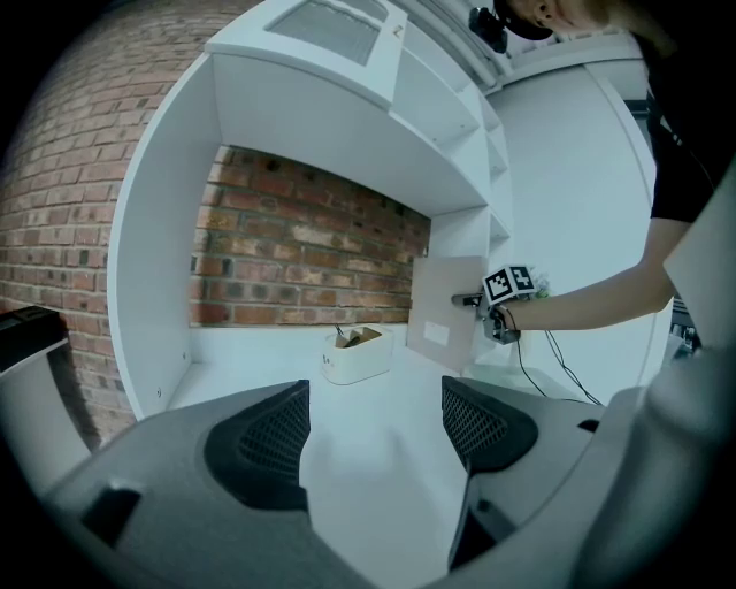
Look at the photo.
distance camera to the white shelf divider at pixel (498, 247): 642 mm
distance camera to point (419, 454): 191 mm
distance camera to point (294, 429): 68 mm
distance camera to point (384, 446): 204 mm
